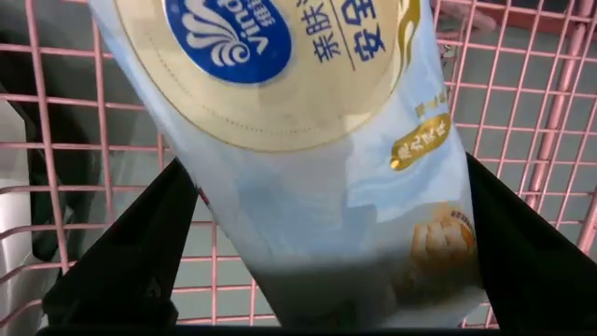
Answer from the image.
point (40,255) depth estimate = 58.5 cm
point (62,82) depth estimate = 67.7 cm
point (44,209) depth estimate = 56.7 cm
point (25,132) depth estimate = 51.5 cm
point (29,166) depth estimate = 53.2 cm
